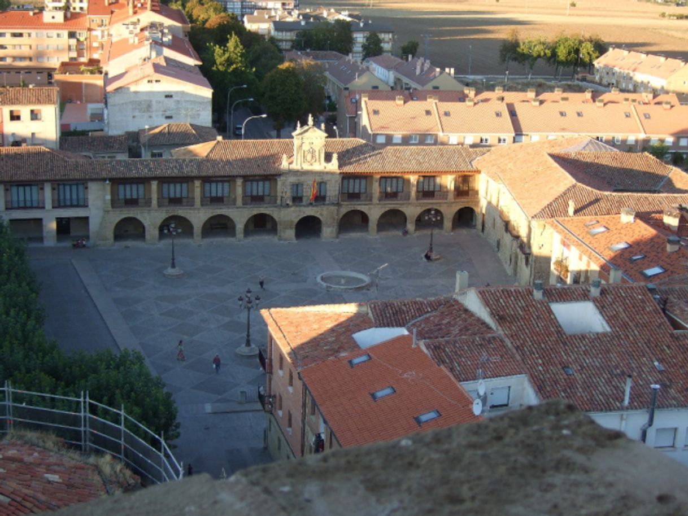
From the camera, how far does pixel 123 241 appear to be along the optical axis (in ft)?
224

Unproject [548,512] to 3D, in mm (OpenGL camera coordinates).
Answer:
(2188, -2733, -10992)

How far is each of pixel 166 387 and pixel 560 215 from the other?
23338mm

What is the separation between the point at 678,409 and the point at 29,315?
1045 inches

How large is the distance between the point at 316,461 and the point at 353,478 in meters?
0.50

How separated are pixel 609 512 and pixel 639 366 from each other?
80.4 ft

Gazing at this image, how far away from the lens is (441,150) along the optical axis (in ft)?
238

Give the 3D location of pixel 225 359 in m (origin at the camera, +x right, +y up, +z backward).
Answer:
(-5.89, -5.05, -51.06)

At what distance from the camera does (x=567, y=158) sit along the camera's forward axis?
65.8 m

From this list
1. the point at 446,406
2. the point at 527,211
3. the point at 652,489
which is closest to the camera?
the point at 652,489

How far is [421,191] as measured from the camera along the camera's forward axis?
71.2 metres

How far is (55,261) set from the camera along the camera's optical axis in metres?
63.9

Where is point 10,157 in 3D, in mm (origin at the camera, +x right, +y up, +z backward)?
(-21057, 6330, -64750)

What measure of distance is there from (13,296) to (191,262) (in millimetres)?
21014

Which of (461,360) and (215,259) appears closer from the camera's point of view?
(461,360)

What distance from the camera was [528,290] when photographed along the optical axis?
37.2 m

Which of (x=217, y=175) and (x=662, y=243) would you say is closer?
(x=662, y=243)

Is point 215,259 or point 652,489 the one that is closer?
point 652,489

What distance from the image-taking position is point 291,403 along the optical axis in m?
37.3

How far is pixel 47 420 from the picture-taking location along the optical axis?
30047 millimetres

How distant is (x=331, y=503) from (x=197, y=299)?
4846cm

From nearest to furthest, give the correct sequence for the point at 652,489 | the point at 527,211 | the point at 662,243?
the point at 652,489 < the point at 662,243 < the point at 527,211

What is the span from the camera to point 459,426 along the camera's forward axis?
12.6m
